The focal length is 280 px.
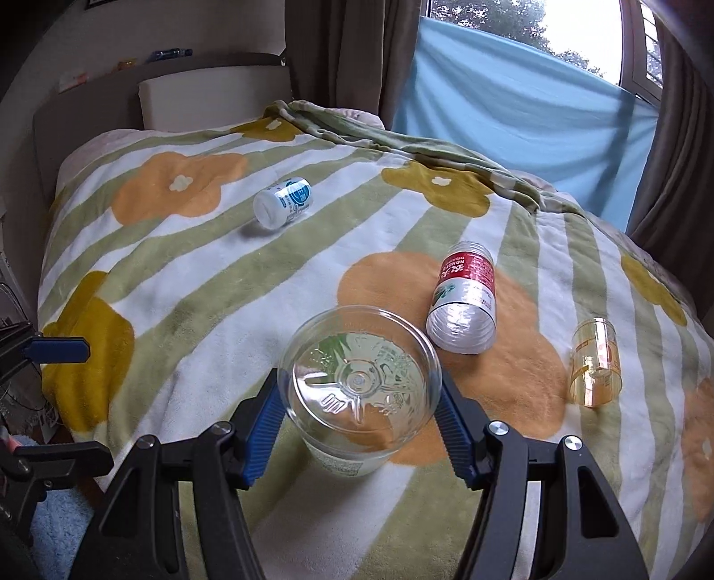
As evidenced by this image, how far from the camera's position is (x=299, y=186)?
14.63 inches

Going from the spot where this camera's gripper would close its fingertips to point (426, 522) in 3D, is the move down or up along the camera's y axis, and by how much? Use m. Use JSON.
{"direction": "down", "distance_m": 0.103}

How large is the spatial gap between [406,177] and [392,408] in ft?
1.807

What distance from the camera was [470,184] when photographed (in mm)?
527

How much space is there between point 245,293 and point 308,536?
8.99 inches

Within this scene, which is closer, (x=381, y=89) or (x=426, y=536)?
(x=426, y=536)

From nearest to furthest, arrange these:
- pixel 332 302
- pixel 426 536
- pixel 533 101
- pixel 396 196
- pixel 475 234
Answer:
pixel 426 536 < pixel 332 302 < pixel 475 234 < pixel 396 196 < pixel 533 101

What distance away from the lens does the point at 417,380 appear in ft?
0.317

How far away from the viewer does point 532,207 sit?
0.510 m

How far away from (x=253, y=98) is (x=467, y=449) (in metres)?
1.213

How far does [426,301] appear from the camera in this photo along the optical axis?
290 millimetres

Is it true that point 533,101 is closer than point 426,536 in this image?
No

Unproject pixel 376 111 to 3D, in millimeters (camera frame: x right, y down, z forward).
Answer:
(74, -763, 886)

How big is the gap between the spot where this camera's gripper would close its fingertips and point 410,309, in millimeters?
163

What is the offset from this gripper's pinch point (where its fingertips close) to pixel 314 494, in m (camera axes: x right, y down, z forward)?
(-0.030, 0.087, 0.018)

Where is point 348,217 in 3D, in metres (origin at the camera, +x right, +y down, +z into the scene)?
(-0.015, -0.136, 0.408)

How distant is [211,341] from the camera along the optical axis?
215 mm

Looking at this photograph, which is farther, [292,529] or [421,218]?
[421,218]

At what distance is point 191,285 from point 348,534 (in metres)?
0.279

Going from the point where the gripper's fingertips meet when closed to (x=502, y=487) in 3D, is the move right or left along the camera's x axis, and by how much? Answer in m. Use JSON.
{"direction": "right", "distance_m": 0.034}

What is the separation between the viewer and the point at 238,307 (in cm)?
25.2

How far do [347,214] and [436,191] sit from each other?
8.53 inches

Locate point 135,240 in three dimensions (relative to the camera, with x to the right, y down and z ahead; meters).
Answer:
(-0.338, -0.099, 0.308)

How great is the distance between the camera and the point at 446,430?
87mm

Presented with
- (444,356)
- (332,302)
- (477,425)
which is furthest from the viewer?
(332,302)

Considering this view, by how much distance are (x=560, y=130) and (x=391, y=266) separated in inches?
40.28

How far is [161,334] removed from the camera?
8.44 inches
